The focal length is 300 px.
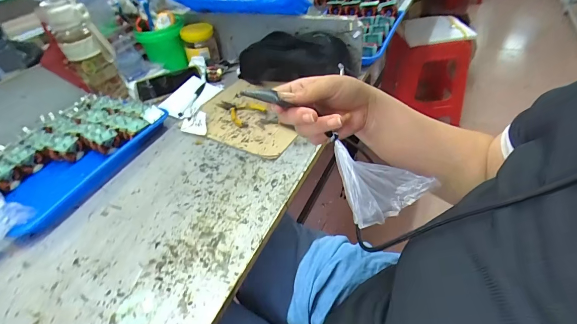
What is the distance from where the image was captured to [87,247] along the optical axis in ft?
1.401

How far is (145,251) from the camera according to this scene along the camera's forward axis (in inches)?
16.12

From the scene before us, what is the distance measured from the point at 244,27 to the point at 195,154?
0.371 metres

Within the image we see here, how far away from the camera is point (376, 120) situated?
1.114 feet

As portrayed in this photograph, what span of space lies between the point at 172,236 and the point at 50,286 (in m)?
0.161

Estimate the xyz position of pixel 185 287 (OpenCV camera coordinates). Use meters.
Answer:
(-0.126, 0.153, 0.362)

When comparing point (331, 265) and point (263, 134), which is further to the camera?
point (263, 134)

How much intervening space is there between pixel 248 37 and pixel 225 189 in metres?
0.455

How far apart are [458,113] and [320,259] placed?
135.8 cm

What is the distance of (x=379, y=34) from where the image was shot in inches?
28.41

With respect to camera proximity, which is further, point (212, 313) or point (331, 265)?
point (331, 265)

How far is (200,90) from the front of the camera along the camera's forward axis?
28.57 inches

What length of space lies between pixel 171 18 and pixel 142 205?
53.6 cm

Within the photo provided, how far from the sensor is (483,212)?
0.219 meters

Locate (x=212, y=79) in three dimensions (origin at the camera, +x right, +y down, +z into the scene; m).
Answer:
(-0.189, -0.205, 0.738)

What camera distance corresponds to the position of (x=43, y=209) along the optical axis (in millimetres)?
482

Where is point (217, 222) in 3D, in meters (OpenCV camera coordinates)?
(-0.103, 0.087, 0.430)

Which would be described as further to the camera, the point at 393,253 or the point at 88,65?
the point at 88,65

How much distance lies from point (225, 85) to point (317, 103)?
49.2cm

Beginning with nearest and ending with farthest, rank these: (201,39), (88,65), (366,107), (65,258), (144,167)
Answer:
(366,107), (65,258), (144,167), (88,65), (201,39)

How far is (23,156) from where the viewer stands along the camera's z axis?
544 mm

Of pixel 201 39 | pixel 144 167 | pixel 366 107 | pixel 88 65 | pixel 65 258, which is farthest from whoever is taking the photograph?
pixel 201 39

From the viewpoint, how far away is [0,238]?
1.334 feet
